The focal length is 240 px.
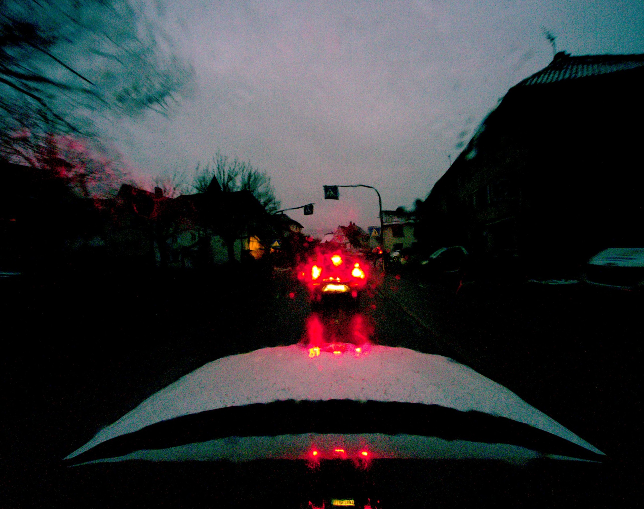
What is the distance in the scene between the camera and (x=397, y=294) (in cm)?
830

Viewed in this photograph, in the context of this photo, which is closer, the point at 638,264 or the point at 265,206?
the point at 638,264

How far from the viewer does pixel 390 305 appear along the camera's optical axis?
23.0ft

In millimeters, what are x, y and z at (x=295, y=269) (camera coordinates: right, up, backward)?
(-3085, -1587, -24253)

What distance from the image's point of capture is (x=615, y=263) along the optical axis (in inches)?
174

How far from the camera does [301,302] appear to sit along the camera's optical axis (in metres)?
7.50

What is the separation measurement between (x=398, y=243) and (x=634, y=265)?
37597 millimetres

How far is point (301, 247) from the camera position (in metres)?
34.0

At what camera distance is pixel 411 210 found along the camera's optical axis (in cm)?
4316

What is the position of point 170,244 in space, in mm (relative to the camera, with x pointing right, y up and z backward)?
(-20142, 1149, -31184)

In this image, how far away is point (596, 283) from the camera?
15.3 ft

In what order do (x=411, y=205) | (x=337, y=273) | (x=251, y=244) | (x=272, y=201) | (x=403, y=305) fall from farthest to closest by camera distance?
(x=411, y=205) → (x=251, y=244) → (x=272, y=201) → (x=337, y=273) → (x=403, y=305)

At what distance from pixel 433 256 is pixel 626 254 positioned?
7.80 meters

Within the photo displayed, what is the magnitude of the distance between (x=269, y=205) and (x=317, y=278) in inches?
444

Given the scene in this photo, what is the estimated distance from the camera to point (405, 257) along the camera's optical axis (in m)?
21.2

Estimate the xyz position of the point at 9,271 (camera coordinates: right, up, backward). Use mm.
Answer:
(-23313, -1347, -17737)

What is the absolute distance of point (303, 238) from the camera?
34950mm

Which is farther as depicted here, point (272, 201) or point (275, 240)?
point (275, 240)

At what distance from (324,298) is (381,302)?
5.75 ft

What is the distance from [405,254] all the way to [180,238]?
90.4ft

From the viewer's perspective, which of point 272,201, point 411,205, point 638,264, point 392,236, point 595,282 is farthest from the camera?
point 411,205

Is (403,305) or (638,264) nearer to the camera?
(638,264)

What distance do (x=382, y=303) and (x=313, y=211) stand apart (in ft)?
59.7
